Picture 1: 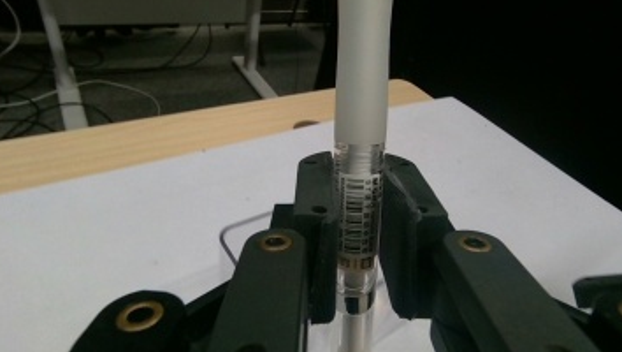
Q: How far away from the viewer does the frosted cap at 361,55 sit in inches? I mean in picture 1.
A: It's roughly 3.3 inches from the lens.
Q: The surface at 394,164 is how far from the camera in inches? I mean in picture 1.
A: Roughly 4.2 inches from the viewpoint.
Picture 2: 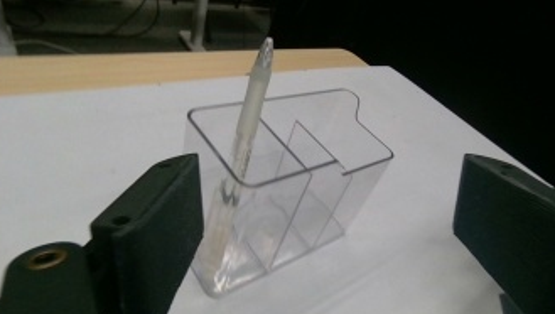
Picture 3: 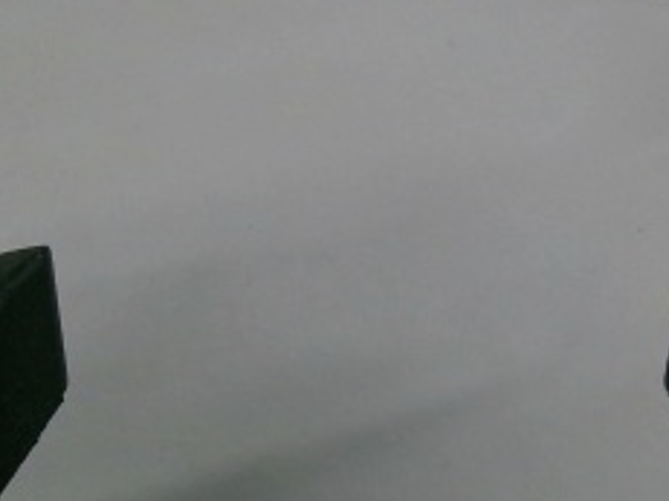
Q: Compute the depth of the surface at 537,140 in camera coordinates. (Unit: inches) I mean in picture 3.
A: Its depth is about 7.2 inches.
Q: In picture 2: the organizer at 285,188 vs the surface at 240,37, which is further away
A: The surface at 240,37 is the farther one.
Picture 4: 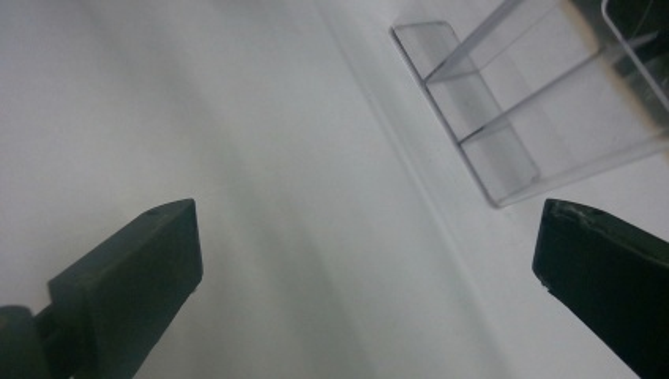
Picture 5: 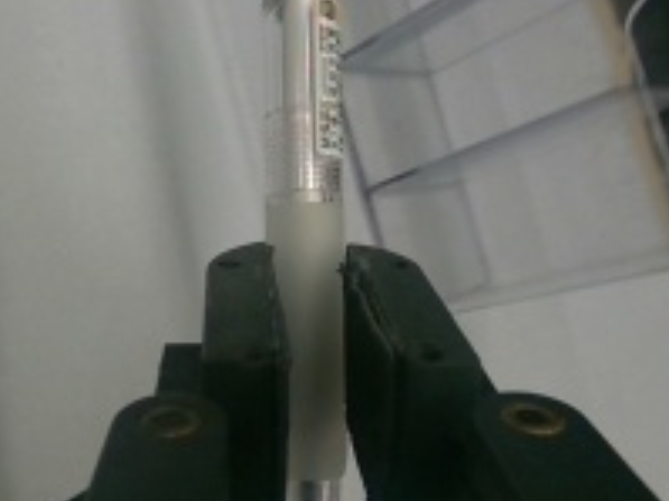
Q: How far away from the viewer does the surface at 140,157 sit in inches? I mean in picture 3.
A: That's 6.4 inches.
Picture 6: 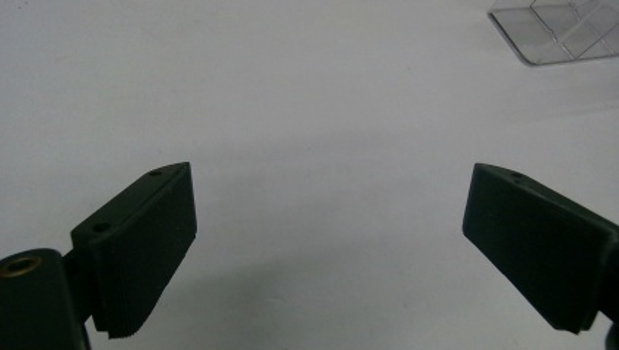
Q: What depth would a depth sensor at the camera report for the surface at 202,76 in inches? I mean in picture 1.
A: Looks like 68.5 inches.
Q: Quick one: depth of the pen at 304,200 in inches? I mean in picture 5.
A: That's 3.6 inches.
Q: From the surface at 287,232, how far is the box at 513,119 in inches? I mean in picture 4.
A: approx 7.1 inches
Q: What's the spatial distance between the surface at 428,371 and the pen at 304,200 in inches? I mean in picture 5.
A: About 1.1 inches apart.
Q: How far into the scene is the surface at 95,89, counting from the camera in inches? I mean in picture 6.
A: Somewhere near 6.1 inches.
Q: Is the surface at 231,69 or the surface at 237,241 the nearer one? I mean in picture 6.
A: The surface at 237,241 is closer to the camera.
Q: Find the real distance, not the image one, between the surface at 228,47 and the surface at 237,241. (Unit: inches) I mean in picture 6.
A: About 4.5 inches, straight-line.
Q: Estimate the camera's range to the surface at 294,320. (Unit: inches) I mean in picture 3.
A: I'd say 5.8 inches.
